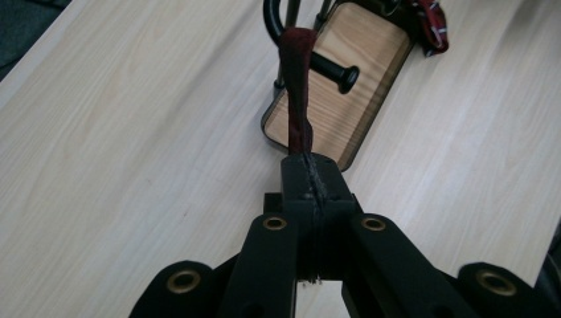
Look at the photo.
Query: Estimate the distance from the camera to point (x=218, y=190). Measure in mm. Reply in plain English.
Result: Approximately 298 millimeters.
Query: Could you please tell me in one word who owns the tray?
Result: Unknown
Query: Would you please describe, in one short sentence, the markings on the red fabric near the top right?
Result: The red fabric has small, light-coloured marks on it.
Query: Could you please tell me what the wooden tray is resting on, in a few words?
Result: A pale, wood-grained surface
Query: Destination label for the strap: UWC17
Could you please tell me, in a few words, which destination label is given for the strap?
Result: UWC17
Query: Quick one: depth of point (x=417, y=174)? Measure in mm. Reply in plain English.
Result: Looks like 309 millimeters.
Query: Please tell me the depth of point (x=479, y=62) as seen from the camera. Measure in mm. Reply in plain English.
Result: The camera is 338 millimeters from point (x=479, y=62).
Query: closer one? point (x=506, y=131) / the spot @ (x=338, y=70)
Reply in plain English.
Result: It's the spot @ (x=338, y=70).
